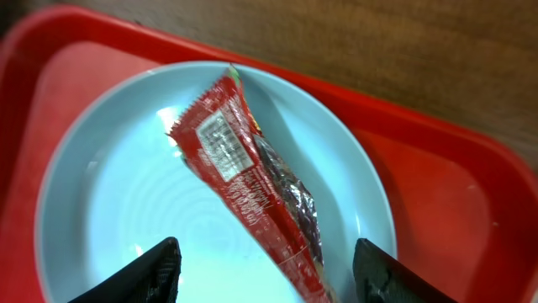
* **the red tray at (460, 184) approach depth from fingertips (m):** 0.046
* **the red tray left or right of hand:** right
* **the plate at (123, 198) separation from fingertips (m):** 0.106
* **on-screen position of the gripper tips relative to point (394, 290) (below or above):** above
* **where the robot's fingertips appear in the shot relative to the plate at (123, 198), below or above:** below
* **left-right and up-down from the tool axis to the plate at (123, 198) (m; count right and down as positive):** [-0.084, 0.020]
